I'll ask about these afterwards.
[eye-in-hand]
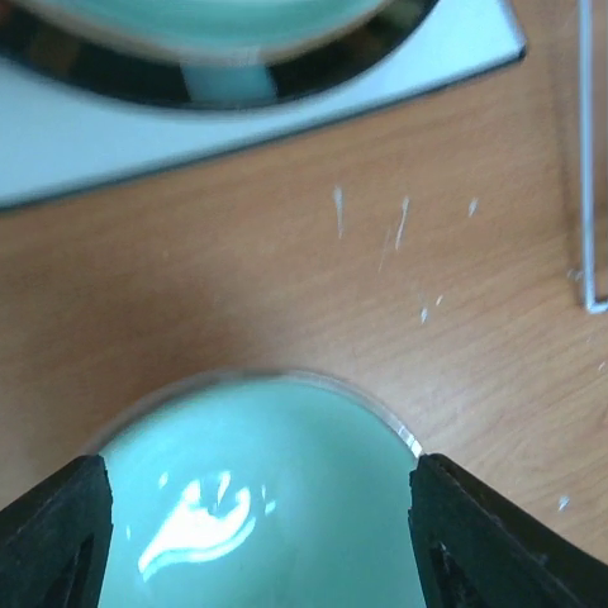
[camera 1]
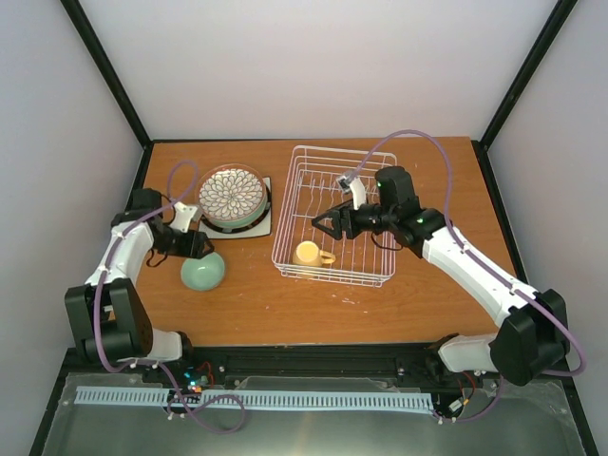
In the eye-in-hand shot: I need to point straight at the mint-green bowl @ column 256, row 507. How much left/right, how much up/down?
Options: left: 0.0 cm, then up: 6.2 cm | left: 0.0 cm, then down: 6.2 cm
left: 0.0 cm, then down: 6.2 cm
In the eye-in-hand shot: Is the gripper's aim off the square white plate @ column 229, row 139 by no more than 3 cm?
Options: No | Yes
No
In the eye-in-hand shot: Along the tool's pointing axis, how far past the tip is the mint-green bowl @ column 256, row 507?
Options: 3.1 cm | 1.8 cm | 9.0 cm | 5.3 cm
5.3 cm
